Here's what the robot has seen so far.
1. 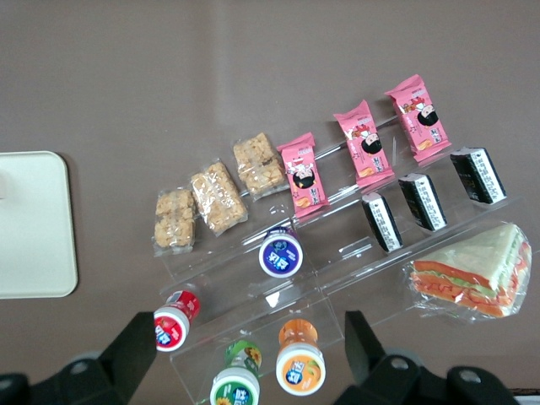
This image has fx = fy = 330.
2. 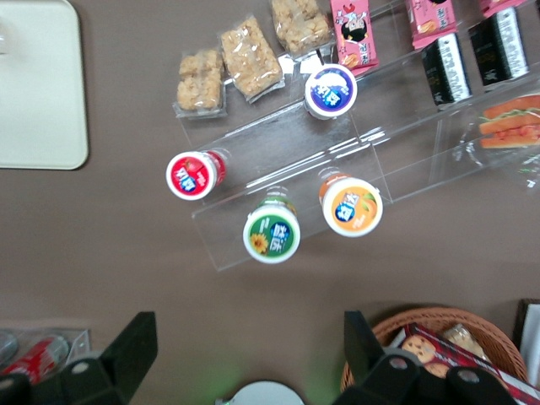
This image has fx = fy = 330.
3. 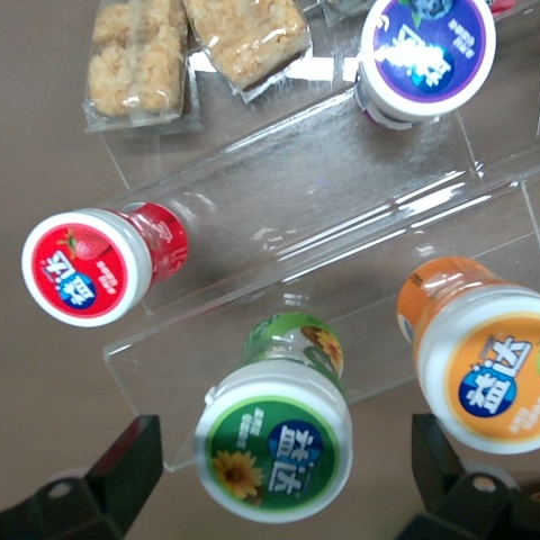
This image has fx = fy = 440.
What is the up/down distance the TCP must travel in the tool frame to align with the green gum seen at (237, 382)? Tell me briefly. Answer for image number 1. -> About 172 mm down.
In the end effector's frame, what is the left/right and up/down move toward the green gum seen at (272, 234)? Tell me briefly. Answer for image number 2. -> Approximately 7 mm right and 4 mm up.
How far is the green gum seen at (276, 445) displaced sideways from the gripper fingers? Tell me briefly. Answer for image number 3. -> Looks like 4 mm left.
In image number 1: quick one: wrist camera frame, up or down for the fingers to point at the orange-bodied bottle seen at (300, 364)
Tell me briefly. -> In the picture, down.
